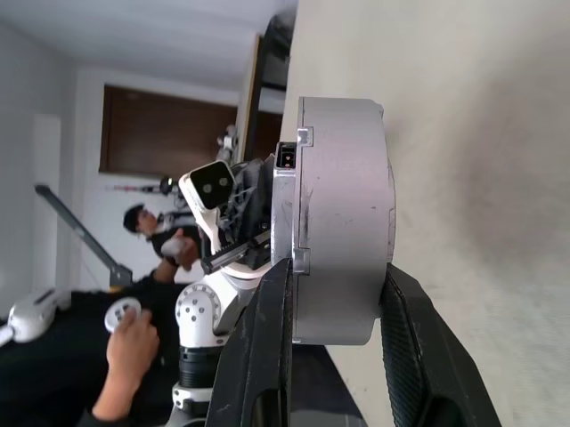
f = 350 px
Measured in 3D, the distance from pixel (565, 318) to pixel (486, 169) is 0.083 meters.
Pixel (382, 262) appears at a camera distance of 0.090 meters.
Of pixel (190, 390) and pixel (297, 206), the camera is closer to pixel (297, 206).
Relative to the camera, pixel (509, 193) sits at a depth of 0.175 meters.
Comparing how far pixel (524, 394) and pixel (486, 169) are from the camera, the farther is pixel (486, 169).
